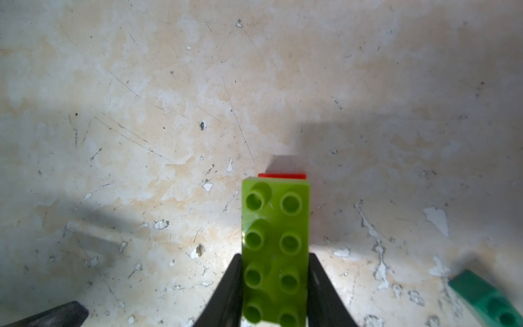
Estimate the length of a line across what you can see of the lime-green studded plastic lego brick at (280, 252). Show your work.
Physical size ≈ 2.8 cm
Endpoints: (242, 251), (308, 253)
Apparent size = √((308 − 242)² + (253 − 251)²) = 66 px
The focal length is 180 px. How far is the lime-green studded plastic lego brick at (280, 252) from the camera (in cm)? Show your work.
Distance from the camera = focal length × physical size / apparent size = 180 × 2.8 / 66 = 7.6 cm
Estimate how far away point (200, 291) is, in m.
0.144
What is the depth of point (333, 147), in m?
0.125
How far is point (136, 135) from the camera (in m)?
0.154
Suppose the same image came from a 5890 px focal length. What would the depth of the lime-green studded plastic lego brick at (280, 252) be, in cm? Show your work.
Distance from the camera = focal length × physical size / apparent size = 5890 × 2.8 / 66 = 249.9 cm
